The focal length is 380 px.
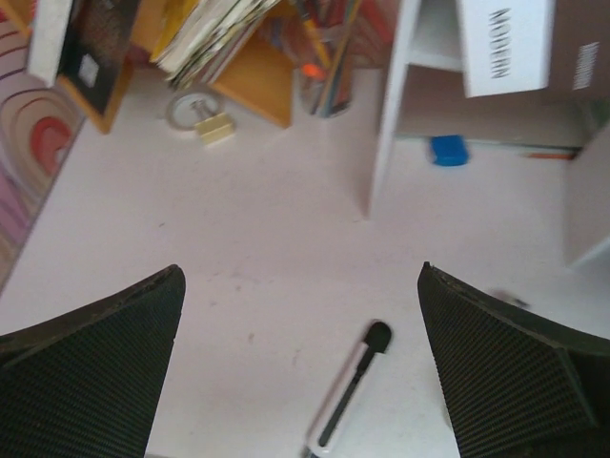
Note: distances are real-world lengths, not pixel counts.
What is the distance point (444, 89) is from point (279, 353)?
1.531ft

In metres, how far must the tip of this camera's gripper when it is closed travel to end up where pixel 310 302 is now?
0.30

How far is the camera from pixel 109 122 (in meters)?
0.60

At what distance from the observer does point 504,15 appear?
20.0 centimetres

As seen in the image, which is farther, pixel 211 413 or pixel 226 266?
pixel 226 266

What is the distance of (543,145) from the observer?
0.53 metres

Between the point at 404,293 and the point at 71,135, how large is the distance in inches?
24.79

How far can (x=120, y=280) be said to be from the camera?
47.1 cm

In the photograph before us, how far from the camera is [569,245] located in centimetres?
45.1

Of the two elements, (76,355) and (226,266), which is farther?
(226,266)

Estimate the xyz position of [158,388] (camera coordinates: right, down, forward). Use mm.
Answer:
(-49, 53, 123)

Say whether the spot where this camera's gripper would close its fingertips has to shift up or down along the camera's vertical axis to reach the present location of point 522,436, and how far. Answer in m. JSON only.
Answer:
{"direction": "down", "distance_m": 0.027}

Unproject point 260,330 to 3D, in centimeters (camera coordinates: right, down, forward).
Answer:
(-5.1, 11.7, 43.0)

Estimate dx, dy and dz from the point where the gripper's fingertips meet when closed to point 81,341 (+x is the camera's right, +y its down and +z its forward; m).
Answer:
(-0.047, 0.007, -0.068)

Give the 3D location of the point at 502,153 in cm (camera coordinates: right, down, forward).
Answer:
(28.5, -10.9, 53.7)

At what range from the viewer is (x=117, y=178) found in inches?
21.70

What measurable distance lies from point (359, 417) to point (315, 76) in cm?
44.3

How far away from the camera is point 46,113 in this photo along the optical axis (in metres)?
0.61

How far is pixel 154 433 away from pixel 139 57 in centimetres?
60.2

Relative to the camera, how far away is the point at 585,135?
0.53m

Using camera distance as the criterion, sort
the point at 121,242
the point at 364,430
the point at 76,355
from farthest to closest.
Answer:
1. the point at 121,242
2. the point at 364,430
3. the point at 76,355

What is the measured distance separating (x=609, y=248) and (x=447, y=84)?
1.058 feet

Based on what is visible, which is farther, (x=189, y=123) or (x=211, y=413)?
(x=189, y=123)

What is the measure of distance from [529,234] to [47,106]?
0.75m

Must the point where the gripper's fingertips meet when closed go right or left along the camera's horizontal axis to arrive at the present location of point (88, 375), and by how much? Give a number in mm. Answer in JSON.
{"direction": "left", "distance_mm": 47}

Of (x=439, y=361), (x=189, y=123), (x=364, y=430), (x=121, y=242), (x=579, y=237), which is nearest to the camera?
(x=439, y=361)

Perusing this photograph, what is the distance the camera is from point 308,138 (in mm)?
569
